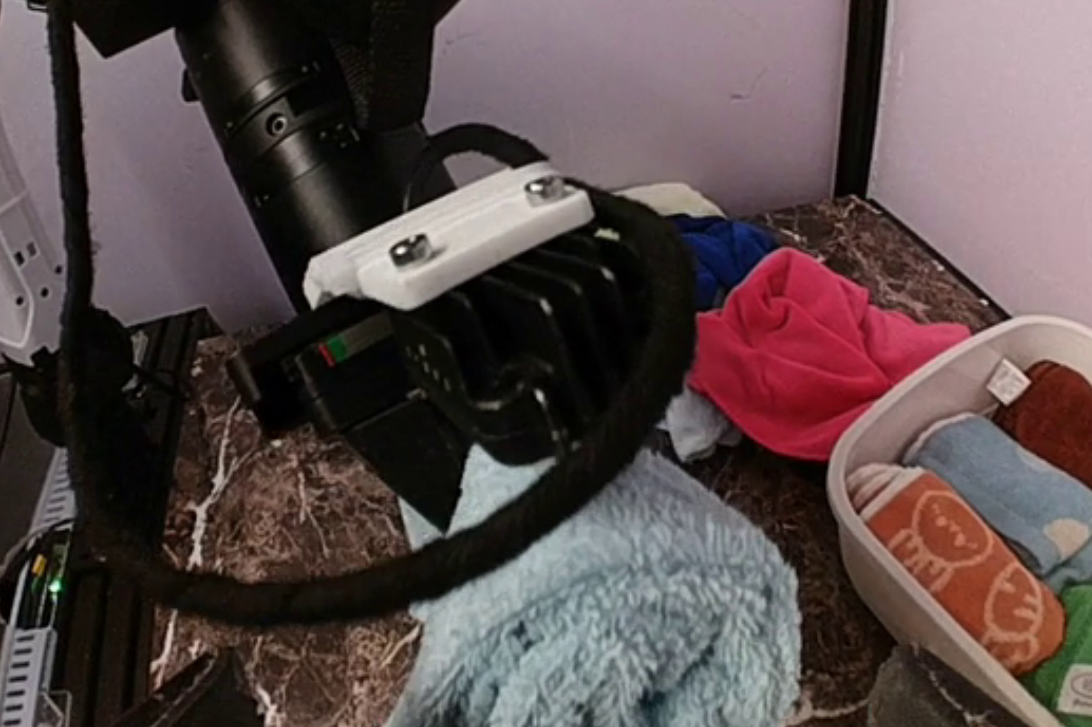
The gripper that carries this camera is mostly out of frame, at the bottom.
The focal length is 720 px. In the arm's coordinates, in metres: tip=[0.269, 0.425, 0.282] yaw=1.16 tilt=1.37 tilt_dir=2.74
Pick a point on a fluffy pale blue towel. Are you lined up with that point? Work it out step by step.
Fluffy pale blue towel: pixel (1048, 514)
Where the gripper would land if lowered vertically: (565, 709)
Error right in the picture ~ 0.261 m
Error up in the picture ~ 0.160 m
Picture right, in the arm's axes = (cos(yaw), sin(yaw)) = (cos(1.16), sin(1.16)) = (0.399, 0.917)
Picture up, in the arm's axes = (-sin(yaw), cos(yaw)) = (-0.917, 0.399)
Move = error right * picture right + error up * picture up = 0.261 * (0.399, 0.917) + 0.160 * (-0.917, 0.399) = (-0.043, 0.303) m
Goal = tip + move = (0.269, 0.425) + (-0.043, 0.303) = (0.226, 0.728) m
Distance to move = sqrt((-0.043)**2 + 0.303**2) = 0.306 m
Lined up (within 0.02 m)? 0.306 >= 0.02, so no
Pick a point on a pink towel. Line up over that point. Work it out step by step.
Pink towel: pixel (799, 351)
Where the gripper would land if lowered vertically: (565, 709)
Error right in the picture ~ 0.144 m
Error up in the picture ~ 0.313 m
Picture right, in the arm's axes = (cos(yaw), sin(yaw)) = (cos(1.16), sin(1.16)) = (0.399, 0.917)
Picture up, in the arm's axes = (-sin(yaw), cos(yaw)) = (-0.917, 0.399)
Move = error right * picture right + error up * picture up = 0.144 * (0.399, 0.917) + 0.313 * (-0.917, 0.399) = (-0.230, 0.257) m
Goal = tip + move = (0.269, 0.425) + (-0.230, 0.257) = (0.039, 0.682) m
Distance to move = sqrt((-0.230)**2 + 0.257**2) = 0.345 m
Lined up to begin with (within 0.02 m)? 0.345 >= 0.02, so no
